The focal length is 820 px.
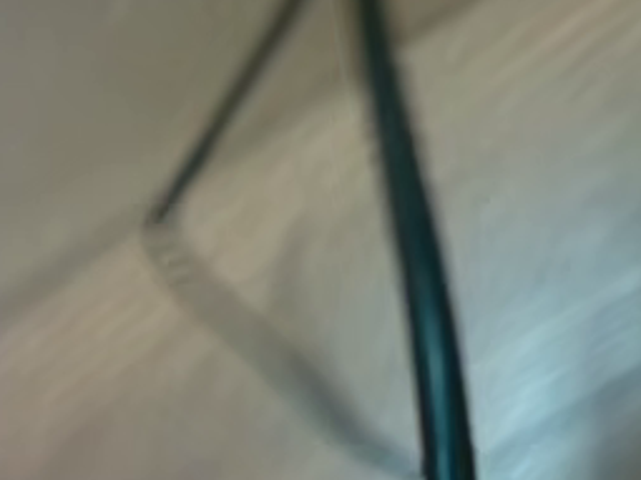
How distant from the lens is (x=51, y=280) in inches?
15.52

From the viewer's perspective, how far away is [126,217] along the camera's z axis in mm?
386

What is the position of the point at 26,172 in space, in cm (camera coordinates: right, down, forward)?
(-13.2, -3.1, 41.0)

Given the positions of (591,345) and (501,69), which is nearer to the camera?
(591,345)

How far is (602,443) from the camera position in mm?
289

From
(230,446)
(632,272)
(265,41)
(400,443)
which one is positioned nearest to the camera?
(632,272)

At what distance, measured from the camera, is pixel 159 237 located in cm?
37.9

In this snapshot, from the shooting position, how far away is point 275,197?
362mm

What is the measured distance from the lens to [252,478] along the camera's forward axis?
339 millimetres

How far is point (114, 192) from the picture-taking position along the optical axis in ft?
1.279

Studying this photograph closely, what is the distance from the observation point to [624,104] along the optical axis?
312 millimetres

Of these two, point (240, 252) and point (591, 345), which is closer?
point (591, 345)

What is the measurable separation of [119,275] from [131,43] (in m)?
0.109

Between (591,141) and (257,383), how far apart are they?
169mm

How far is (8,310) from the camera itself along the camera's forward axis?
401 mm

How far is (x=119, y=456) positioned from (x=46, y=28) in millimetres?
207

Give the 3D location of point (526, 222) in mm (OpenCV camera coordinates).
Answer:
(83, -7, 317)

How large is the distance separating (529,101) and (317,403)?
15.0cm

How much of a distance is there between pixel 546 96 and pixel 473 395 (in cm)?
12.5

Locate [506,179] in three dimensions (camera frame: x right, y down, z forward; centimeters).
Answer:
(7.6, -2.5, 32.4)

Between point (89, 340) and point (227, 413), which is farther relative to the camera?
point (89, 340)

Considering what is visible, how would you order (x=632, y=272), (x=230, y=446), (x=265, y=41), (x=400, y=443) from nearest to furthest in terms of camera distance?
(x=632, y=272)
(x=400, y=443)
(x=230, y=446)
(x=265, y=41)

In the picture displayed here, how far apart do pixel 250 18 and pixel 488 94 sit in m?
0.118
